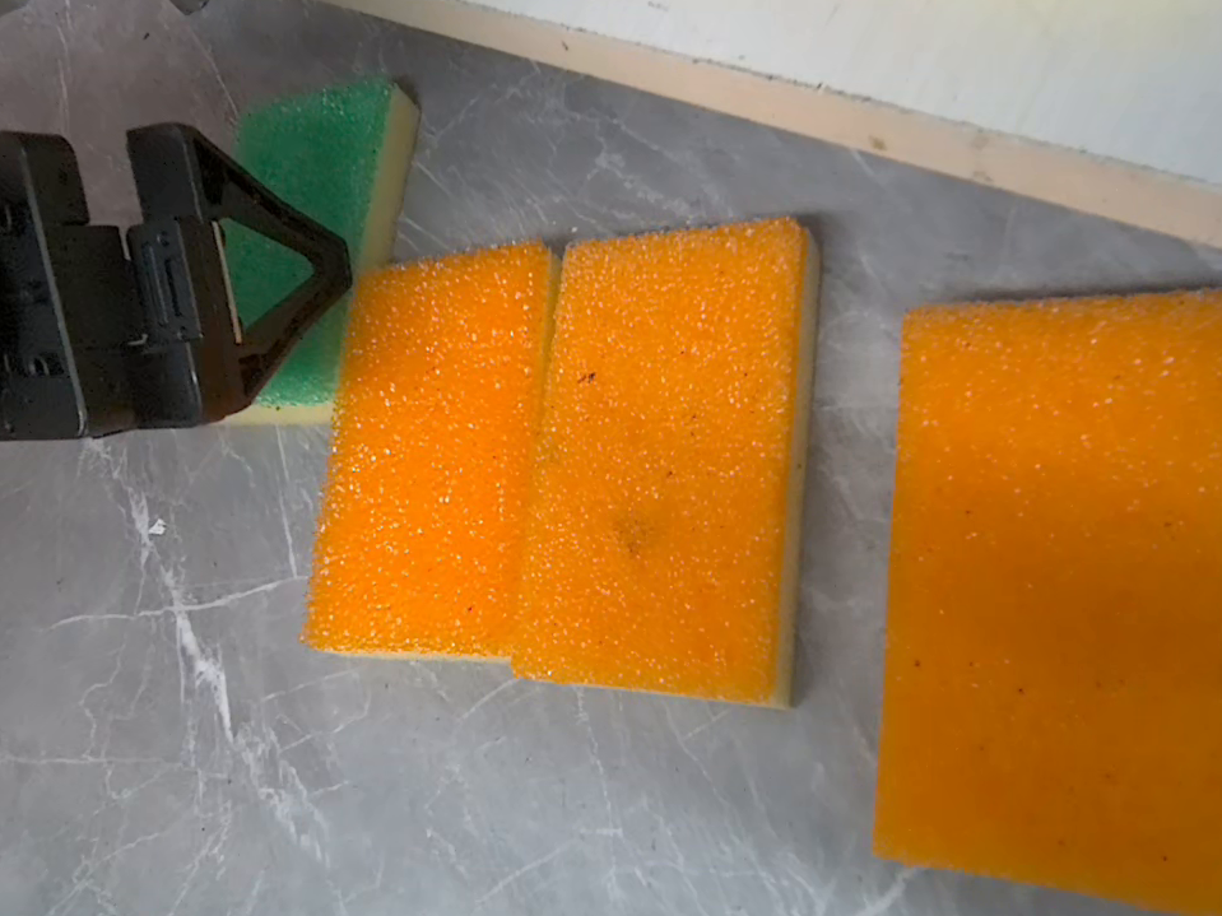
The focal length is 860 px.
foreground pick, the orange sponge @ <417, 566> vs the orange-topped sponge @ <1079, 714>: orange-topped sponge
the orange sponge @ <417, 566> end-to-end length (millimetres): 113
Euclidean distance the orange-topped sponge @ <1079, 714> to the orange sponge @ <417, 566> (millimetres): 163
